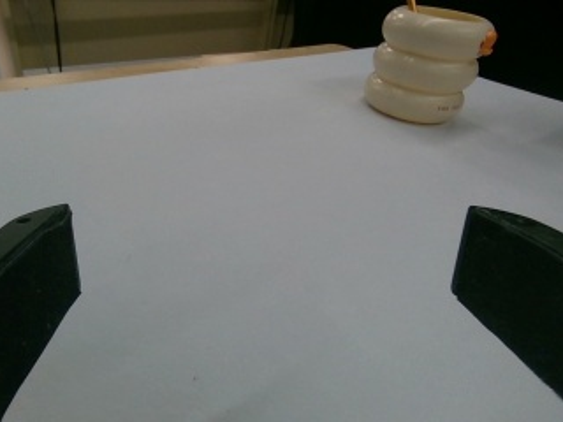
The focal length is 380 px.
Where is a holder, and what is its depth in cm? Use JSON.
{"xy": [431, 60], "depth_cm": 36.3}
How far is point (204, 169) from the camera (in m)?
0.29
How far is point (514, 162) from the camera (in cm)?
34.8
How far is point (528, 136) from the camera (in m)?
0.40
